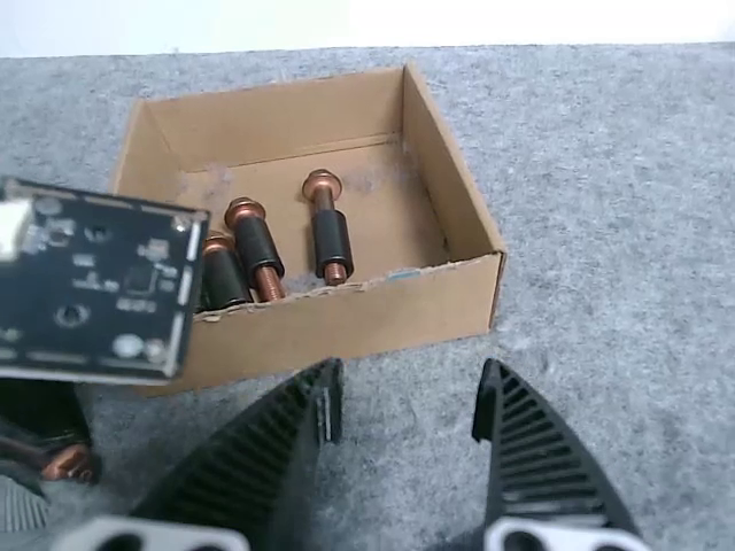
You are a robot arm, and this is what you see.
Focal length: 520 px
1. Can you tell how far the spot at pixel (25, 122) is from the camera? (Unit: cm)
roughly 37.5 centimetres
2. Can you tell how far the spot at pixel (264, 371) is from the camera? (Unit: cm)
roughly 21.9 centimetres
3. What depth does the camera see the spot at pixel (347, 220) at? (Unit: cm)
roughly 28.3 centimetres
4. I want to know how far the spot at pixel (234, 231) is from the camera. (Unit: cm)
roughly 26.3 centimetres
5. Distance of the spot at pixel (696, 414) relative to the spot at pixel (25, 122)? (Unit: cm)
roughly 44.9 centimetres
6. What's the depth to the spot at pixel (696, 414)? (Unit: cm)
roughly 20.2 centimetres
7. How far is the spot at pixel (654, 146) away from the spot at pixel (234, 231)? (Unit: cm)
roughly 25.6 centimetres
